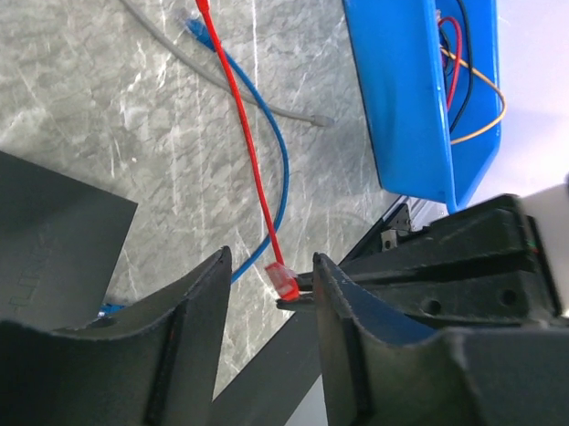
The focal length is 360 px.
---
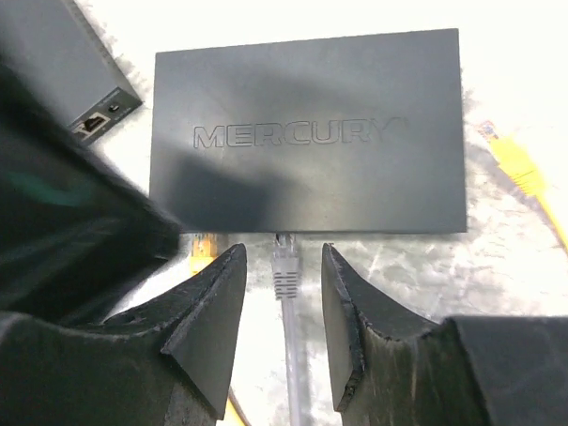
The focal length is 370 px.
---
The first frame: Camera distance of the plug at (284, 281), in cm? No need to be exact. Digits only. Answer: 17
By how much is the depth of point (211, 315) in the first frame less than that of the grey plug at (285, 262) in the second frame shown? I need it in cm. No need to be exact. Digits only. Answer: 8
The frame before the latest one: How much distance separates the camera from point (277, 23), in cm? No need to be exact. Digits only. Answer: 40
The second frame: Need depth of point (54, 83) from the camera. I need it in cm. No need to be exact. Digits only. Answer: 21
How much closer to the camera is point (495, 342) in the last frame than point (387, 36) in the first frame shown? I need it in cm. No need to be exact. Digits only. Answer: 43
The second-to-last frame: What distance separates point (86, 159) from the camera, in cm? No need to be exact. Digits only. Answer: 26
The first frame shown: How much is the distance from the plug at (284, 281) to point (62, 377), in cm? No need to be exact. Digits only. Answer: 13
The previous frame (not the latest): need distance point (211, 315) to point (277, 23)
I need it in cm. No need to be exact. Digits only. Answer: 38
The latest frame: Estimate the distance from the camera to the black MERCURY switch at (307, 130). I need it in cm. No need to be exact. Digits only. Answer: 18
